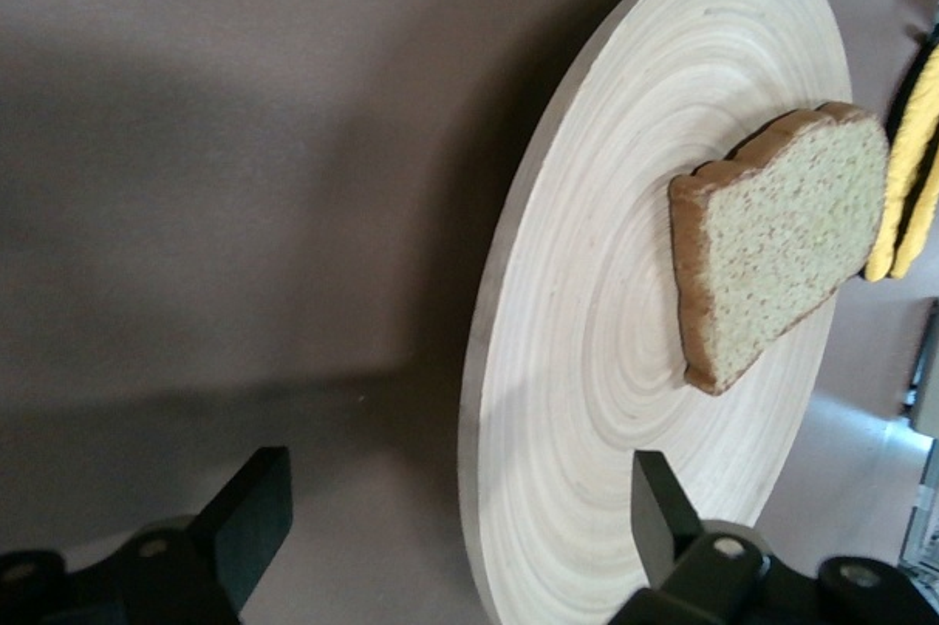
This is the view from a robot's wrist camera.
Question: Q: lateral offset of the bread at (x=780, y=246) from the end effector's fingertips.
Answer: It's 0.150 metres to the right.

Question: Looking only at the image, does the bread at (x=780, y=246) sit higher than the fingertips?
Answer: Yes.

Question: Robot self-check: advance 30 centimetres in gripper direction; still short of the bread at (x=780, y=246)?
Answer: No.

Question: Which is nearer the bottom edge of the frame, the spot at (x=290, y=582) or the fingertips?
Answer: The spot at (x=290, y=582) is nearer the bottom of the frame than the fingertips.

